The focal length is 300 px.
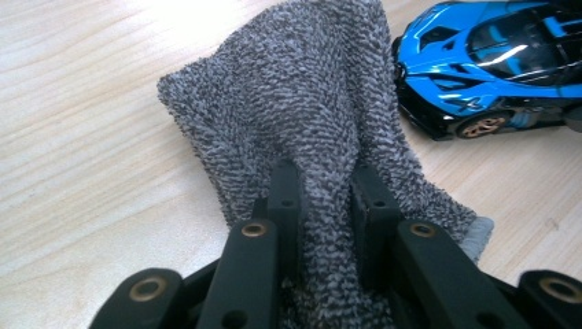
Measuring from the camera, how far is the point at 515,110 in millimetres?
131

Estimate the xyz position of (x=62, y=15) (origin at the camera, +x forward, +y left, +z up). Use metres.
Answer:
(0.162, 0.125, 0.082)

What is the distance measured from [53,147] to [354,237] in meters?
0.135

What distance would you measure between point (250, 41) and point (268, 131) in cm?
3.2

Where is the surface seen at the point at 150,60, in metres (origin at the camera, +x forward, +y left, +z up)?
(0.155, 0.074, 0.054)

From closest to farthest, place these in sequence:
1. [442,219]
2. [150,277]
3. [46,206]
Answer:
[150,277], [442,219], [46,206]

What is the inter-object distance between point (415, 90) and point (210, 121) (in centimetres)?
9.7

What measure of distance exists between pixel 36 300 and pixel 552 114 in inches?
8.94

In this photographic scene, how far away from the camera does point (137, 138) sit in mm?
136

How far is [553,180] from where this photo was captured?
0.147 metres

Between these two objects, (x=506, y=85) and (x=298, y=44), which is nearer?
(x=298, y=44)

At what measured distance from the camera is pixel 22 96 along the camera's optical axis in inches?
5.50

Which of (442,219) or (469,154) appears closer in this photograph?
(442,219)

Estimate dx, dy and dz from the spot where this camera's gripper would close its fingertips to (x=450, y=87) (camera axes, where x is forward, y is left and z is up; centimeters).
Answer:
(2.3, -6.4, 4.3)

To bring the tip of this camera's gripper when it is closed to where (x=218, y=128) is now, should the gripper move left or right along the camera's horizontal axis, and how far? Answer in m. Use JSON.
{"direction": "left", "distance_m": 0.035}

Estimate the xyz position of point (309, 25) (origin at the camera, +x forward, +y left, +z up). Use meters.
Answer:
(0.102, -0.006, 0.048)

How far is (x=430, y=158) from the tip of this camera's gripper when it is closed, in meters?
0.068

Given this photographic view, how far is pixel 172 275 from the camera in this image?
0.195 feet

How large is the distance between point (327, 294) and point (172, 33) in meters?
0.156

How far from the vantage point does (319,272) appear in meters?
0.079

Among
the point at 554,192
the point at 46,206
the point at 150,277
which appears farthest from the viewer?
the point at 554,192

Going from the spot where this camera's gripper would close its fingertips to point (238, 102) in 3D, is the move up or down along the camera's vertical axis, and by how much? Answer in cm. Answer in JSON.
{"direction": "up", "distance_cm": 2.9}

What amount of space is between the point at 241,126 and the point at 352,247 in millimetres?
53

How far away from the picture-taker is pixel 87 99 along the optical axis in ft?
0.467

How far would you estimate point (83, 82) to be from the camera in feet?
0.479

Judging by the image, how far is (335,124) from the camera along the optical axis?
0.093 metres

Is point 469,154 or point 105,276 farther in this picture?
point 469,154
